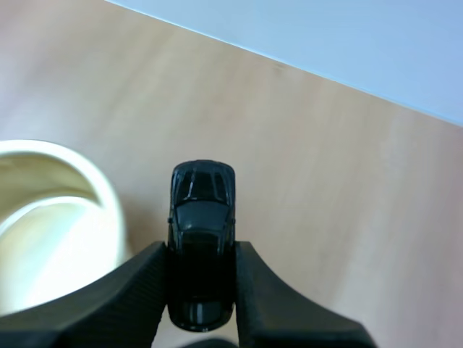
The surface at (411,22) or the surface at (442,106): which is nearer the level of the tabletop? the surface at (442,106)
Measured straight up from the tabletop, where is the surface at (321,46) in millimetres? 38 mm
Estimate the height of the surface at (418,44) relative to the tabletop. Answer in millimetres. 71 mm
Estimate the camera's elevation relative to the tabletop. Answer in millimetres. 250 mm
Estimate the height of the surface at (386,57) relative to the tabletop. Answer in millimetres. 50 mm
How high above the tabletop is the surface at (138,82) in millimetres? 0 mm
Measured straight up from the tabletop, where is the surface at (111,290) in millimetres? 170 mm
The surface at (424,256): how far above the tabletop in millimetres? 0 mm
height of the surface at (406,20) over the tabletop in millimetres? 87 mm
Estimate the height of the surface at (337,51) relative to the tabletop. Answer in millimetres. 38 mm
